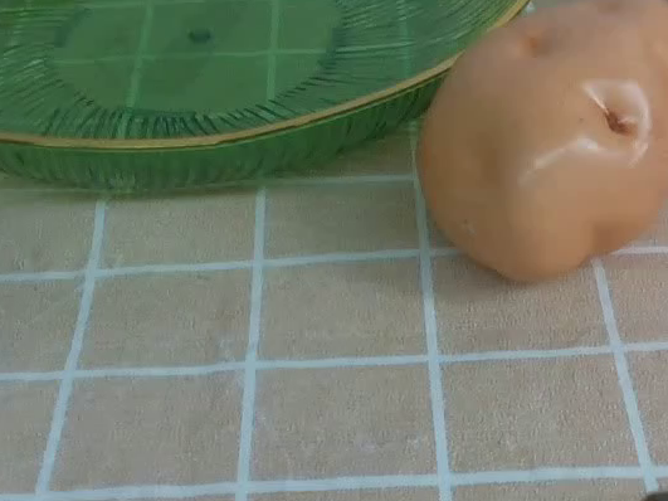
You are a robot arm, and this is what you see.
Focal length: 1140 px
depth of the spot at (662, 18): 0.308 metres
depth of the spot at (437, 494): 0.262 metres
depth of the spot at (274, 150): 0.326 metres
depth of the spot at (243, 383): 0.293 metres
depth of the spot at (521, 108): 0.288 metres
